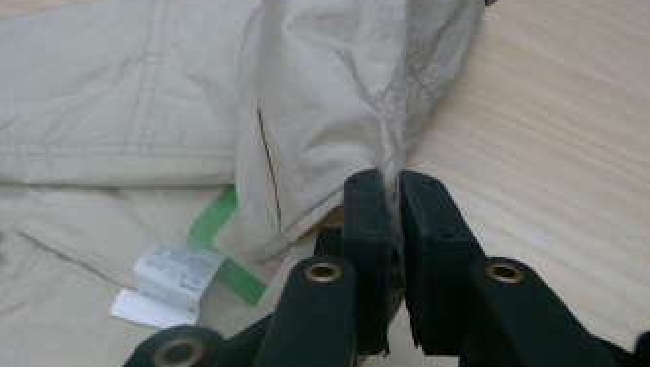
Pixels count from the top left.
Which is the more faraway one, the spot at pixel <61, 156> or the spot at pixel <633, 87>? the spot at pixel <633, 87>
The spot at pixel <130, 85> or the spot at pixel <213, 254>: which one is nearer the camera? the spot at pixel <213, 254>
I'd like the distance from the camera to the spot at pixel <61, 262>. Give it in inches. around 6.7 inches
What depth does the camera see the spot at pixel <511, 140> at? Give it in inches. around 8.2 inches
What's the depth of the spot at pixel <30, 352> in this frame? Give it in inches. around 6.1 inches
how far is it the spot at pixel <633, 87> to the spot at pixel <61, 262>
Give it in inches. around 11.8 inches
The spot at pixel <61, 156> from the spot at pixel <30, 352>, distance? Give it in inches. around 3.3 inches
